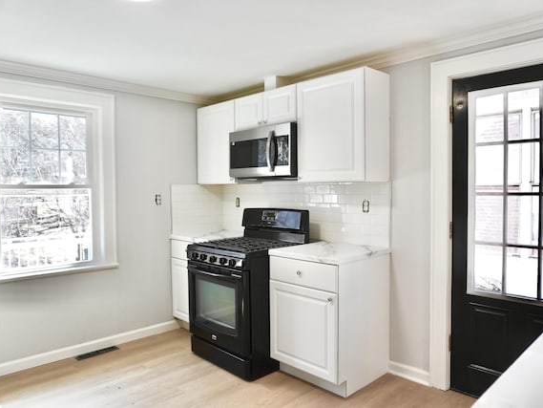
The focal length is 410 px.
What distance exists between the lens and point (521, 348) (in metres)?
2.39

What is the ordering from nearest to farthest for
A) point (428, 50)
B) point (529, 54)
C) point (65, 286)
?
point (529, 54) < point (428, 50) < point (65, 286)

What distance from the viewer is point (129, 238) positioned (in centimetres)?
374

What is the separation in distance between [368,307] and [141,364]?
1.84 metres

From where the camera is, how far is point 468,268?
2.61 m

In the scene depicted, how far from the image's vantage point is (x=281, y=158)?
3.19 meters

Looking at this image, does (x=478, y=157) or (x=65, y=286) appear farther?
(x=65, y=286)

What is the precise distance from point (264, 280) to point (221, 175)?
1.30 metres

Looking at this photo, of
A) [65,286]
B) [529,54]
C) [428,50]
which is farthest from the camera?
[65,286]

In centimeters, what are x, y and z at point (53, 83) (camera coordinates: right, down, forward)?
(-174, -96, 329)

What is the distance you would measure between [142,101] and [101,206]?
1.03 metres

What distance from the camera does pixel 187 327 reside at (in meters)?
4.04

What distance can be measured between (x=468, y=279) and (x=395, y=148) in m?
1.01

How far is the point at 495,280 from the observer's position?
8.22ft

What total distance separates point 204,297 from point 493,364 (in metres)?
2.12

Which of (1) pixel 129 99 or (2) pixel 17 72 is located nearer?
(2) pixel 17 72

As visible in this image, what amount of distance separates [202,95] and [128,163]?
1.04 metres

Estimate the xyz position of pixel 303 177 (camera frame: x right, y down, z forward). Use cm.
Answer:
(25, -20, 310)

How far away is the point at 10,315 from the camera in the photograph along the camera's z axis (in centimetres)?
310

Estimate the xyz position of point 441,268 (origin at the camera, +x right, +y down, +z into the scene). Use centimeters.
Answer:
(113, 43, 269)

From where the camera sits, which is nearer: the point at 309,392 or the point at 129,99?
the point at 309,392

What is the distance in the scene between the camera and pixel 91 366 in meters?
3.21

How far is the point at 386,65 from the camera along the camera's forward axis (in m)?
2.93
